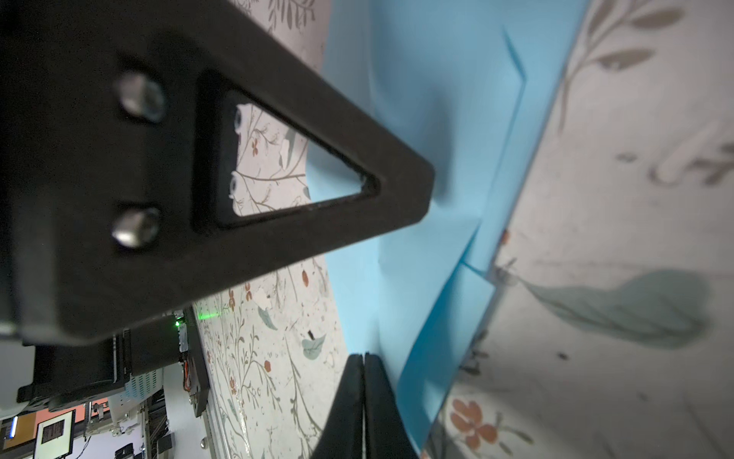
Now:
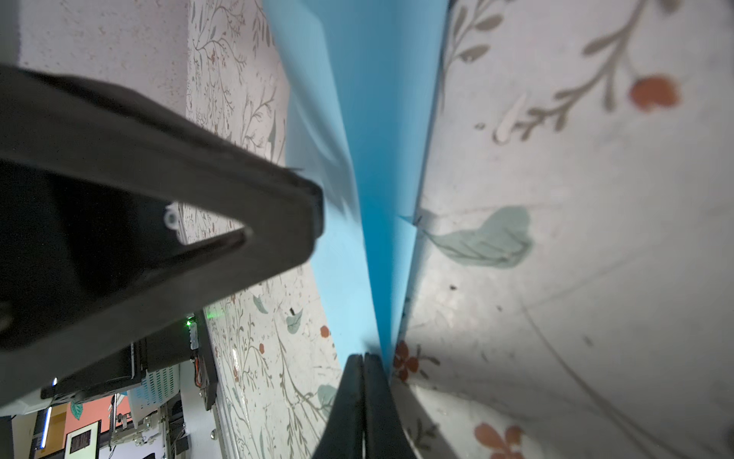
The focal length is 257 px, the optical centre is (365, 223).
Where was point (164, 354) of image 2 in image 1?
[150, 357]
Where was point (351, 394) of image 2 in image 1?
on the gripper
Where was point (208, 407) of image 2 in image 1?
[198, 414]
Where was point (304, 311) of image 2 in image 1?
[327, 338]
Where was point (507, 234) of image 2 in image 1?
[667, 306]
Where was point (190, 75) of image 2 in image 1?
hidden
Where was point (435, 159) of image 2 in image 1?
[544, 191]
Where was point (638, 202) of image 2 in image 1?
out of view
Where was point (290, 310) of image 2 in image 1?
[308, 333]
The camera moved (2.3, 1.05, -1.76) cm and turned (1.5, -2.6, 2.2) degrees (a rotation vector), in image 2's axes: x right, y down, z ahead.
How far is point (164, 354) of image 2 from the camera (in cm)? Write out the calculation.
Same point in image 1: (150, 357)
Lens distortion: small, but non-square pixels can throw off triangulation
Depth: about 34.5 cm
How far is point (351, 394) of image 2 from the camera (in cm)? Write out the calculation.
Same point in image 1: it moves with the camera, so can't triangulate
Depth: about 7.2 cm
